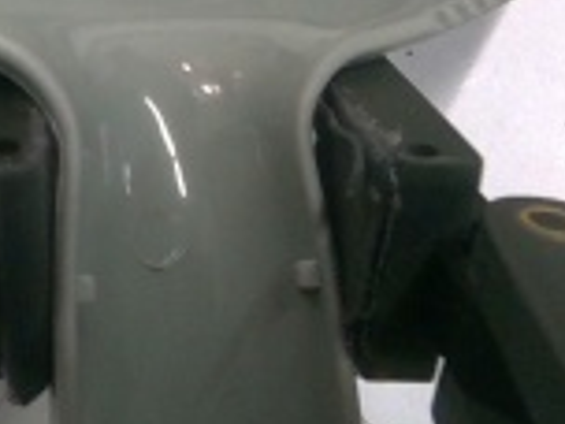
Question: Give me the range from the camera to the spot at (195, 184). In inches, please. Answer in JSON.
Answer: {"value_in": 3.4}

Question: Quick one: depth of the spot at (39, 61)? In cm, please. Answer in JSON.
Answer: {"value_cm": 8.6}

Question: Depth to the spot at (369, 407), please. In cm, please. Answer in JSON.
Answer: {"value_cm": 12.6}

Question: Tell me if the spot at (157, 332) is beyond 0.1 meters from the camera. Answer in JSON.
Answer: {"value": false}

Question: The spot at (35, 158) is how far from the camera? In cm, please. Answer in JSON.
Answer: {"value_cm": 7.6}

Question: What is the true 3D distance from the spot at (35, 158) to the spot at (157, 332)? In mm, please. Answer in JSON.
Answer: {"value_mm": 22}

